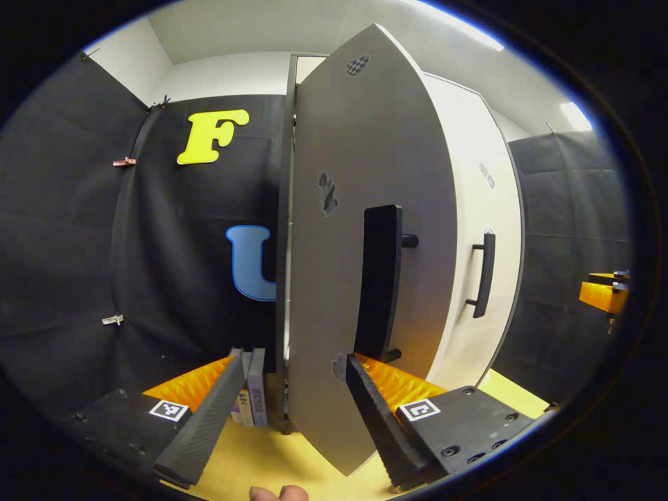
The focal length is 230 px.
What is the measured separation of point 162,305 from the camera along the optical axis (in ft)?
2.15

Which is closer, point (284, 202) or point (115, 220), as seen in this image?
point (284, 202)

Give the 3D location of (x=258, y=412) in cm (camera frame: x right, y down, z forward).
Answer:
(-17.5, 49.6, 41.7)

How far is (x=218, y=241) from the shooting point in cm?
74.5

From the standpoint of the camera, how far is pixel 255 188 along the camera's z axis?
2.570 ft

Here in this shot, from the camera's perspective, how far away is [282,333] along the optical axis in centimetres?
34.3

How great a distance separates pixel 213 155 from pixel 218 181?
0.14 metres

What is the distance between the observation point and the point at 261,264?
79.7 cm

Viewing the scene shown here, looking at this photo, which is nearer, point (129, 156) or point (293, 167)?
point (293, 167)

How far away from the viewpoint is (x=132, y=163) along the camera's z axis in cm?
55.3

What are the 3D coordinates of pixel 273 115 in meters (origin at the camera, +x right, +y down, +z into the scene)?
(-0.234, -0.681, 0.790)

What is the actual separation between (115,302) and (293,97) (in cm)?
96.4

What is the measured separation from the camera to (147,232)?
2.068 ft

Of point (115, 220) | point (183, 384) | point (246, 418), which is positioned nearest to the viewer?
point (183, 384)

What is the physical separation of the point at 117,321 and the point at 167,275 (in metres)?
0.32

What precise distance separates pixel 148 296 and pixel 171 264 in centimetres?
19.0

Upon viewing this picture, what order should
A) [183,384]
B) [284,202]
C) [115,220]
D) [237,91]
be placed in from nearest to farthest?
[183,384]
[284,202]
[115,220]
[237,91]

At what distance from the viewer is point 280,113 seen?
797 mm

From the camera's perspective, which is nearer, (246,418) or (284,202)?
(284,202)

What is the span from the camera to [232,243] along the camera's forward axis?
0.76 m

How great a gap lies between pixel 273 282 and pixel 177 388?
0.75 m

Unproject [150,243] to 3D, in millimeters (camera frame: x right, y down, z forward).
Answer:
(-692, -36, 637)

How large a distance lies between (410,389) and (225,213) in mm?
832
